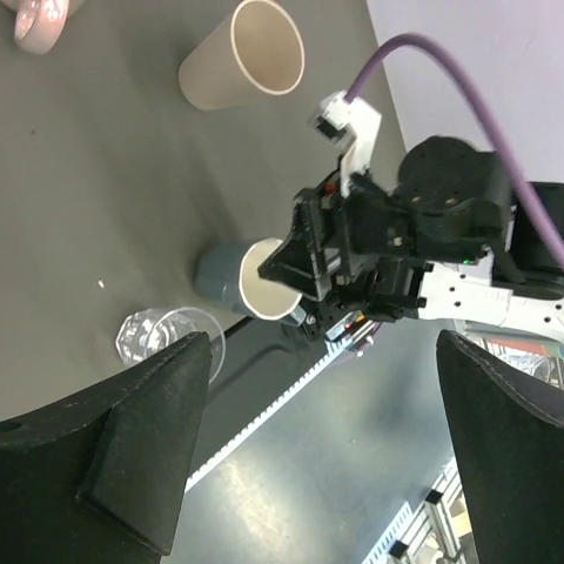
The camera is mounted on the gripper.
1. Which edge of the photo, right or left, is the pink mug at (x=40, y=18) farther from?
right
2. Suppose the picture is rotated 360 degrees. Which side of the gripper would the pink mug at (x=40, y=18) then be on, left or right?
left
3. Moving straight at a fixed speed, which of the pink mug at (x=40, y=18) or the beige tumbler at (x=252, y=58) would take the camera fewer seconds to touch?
the pink mug
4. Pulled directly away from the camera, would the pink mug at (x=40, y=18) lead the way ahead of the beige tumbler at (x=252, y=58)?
no
